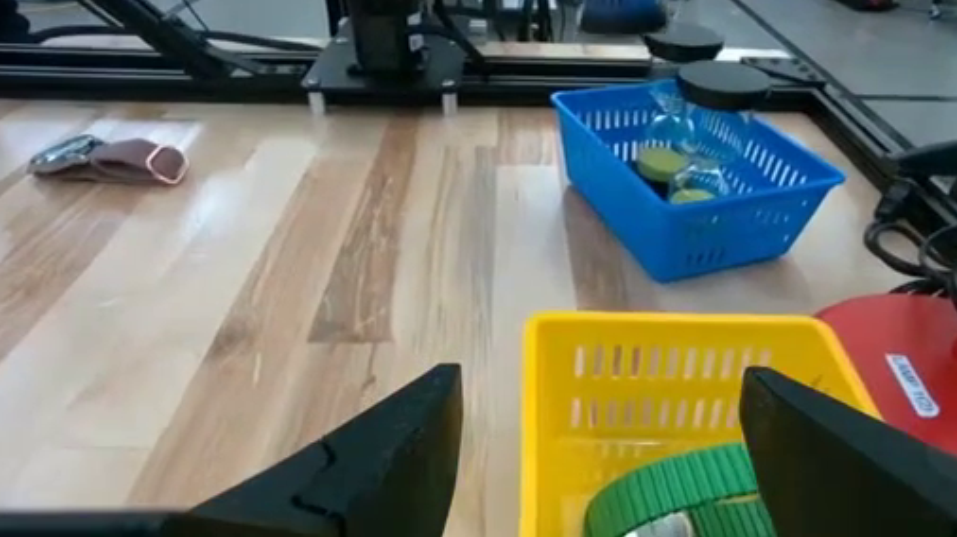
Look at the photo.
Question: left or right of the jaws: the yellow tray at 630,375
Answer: Confirmed: right.

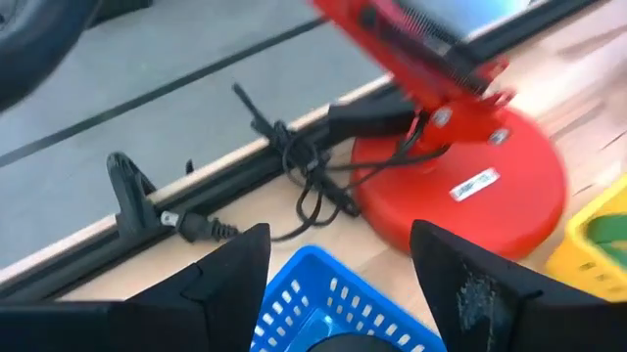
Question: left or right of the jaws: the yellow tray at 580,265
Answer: Confirmed: right.

